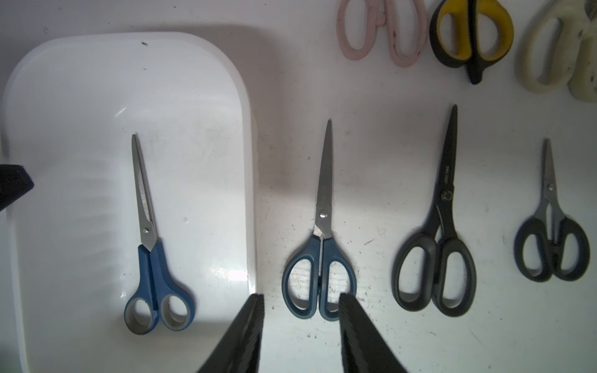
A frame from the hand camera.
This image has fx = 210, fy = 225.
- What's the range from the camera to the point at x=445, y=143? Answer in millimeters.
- Approximately 183 millimeters.
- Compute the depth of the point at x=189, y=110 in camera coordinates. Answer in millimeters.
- Approximately 189 millimeters.
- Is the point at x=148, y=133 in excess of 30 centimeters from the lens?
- No.
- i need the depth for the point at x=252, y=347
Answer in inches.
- Approximately 3 inches.
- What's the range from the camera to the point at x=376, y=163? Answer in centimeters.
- Approximately 19 centimeters.
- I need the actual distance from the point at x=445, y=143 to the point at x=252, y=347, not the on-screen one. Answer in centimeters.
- Approximately 20 centimeters.
